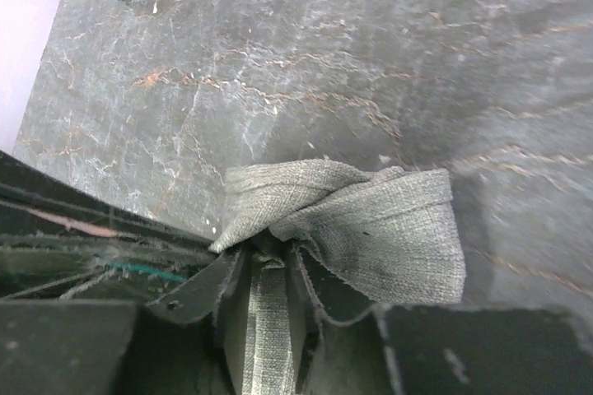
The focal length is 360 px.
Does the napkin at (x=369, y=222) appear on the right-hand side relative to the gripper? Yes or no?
Yes.
